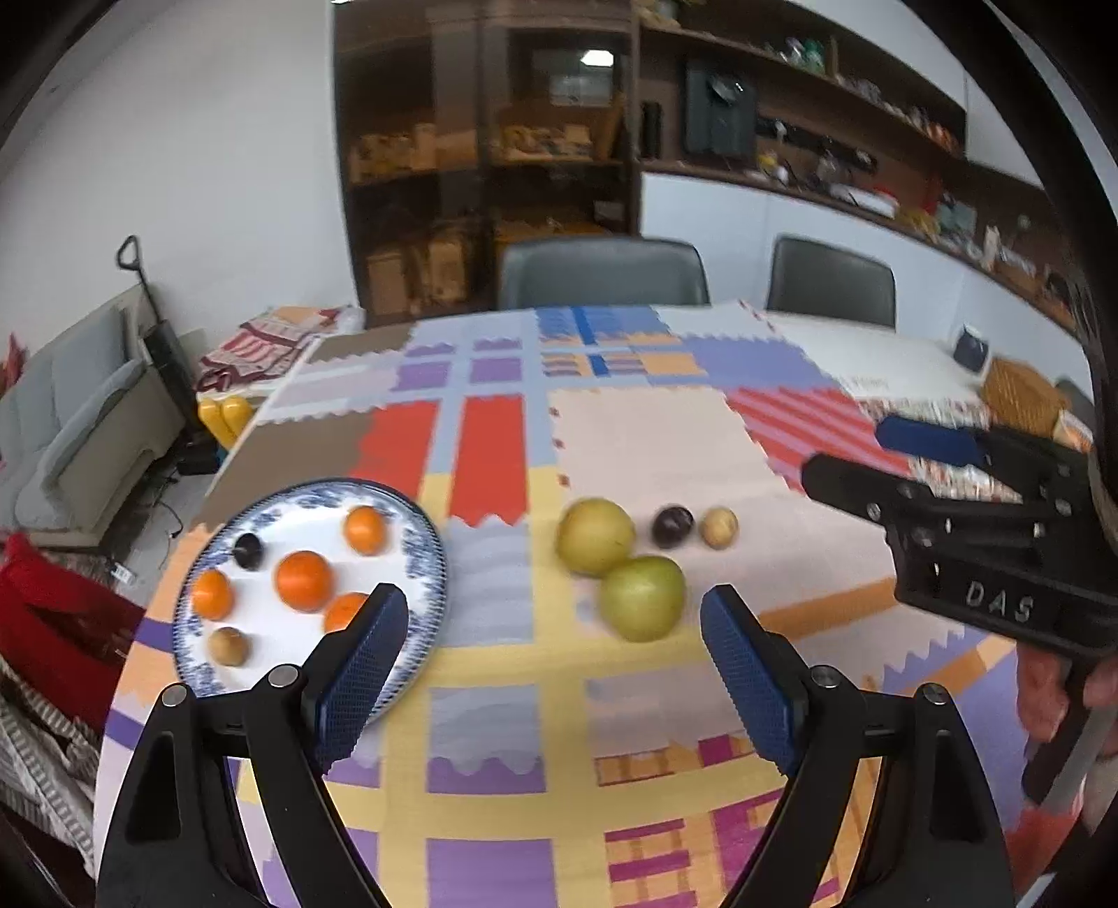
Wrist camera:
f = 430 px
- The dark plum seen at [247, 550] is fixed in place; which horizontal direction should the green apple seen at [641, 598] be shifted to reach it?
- left
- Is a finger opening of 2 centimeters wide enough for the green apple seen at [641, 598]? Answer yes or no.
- no
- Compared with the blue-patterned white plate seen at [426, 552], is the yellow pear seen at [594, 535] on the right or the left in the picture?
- right
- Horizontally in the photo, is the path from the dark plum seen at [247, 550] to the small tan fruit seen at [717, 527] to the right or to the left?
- right
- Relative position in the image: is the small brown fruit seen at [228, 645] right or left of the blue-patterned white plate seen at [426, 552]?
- left
